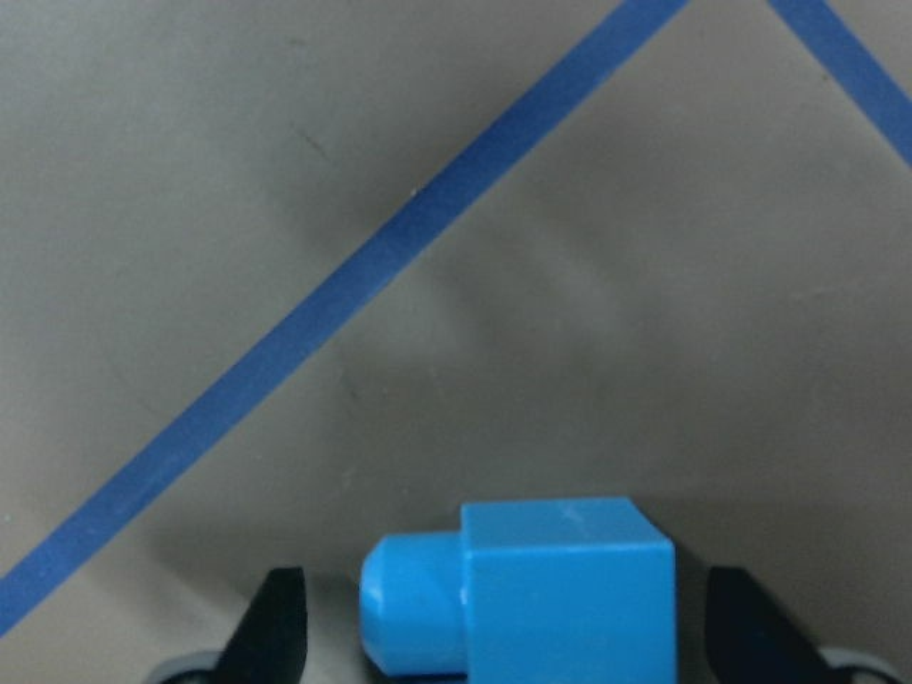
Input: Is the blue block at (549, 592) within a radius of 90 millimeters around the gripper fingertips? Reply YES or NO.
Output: YES.
